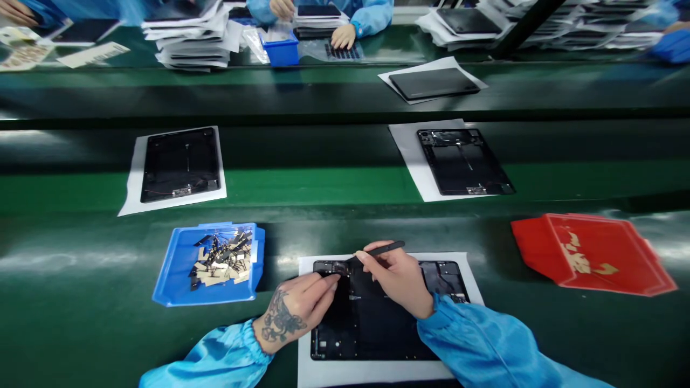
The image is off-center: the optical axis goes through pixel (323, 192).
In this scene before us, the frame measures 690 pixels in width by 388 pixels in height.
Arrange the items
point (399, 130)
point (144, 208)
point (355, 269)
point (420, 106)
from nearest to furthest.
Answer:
1. point (355, 269)
2. point (144, 208)
3. point (399, 130)
4. point (420, 106)

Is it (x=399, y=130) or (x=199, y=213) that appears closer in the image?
(x=199, y=213)

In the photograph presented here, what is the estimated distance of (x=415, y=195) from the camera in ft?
1.18

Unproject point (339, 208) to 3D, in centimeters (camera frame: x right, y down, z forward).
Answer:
(3.2, 4.3, 34.1)

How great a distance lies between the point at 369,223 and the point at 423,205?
0.404ft

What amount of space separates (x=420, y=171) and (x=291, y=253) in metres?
0.36

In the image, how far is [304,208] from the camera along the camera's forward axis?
343 mm

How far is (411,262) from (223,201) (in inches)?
14.34

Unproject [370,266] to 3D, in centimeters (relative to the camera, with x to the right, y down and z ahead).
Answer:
(6.7, 14.1, 24.4)

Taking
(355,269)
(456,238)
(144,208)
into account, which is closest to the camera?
(355,269)

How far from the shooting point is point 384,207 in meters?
0.34

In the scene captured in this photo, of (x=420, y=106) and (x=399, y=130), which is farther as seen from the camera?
(x=420, y=106)

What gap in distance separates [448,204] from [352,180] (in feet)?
0.67

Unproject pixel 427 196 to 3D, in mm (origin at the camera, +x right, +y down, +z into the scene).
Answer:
(218, 10, 360)

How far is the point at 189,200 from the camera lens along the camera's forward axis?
359 millimetres

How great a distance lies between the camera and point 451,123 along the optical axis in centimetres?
44.9

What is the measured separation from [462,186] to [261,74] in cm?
79.0

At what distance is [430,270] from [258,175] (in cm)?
41.4

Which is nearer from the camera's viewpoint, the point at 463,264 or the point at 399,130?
the point at 463,264

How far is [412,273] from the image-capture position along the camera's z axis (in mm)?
223

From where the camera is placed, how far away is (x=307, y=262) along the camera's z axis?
291mm

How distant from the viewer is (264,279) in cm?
28.7

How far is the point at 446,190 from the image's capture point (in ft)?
1.20
